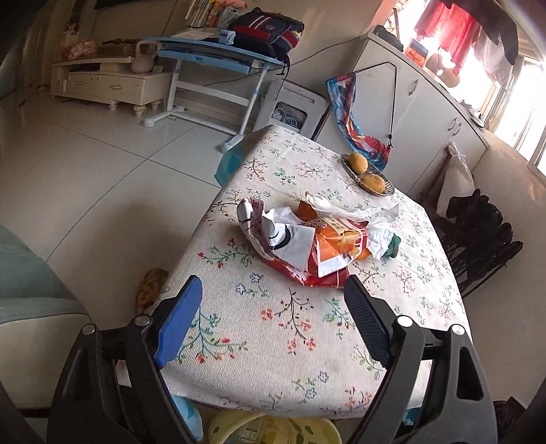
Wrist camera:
[request] How far does the camera sit from the white printed wrapper near (273, 232)? No need to be exact.
[reply] 17 centimeters
[request] how much further back is the fruit dish near (386, 192) compared to the crumpled red-and-orange snack bag near (327, 252)
No need to be exact.
[reply] 24 centimeters
[request] How far away from the viewer does the tabletop near (273, 359) sit? No need to be exact.
[reply] 13 centimeters
[request] dist the crumpled red-and-orange snack bag near (327, 252) to the tabletop near (273, 359)? No need to be exact.
[reply] 10 centimeters
[request] Estimate the camera's range to the surface at (274, 373). No need to be exact.
[reply] 12 centimeters
[request] What is the Euclidean distance between the surface at (182, 255) and the white printed wrapper near (273, 232)? No need to be exact.
[reply] 8 centimeters
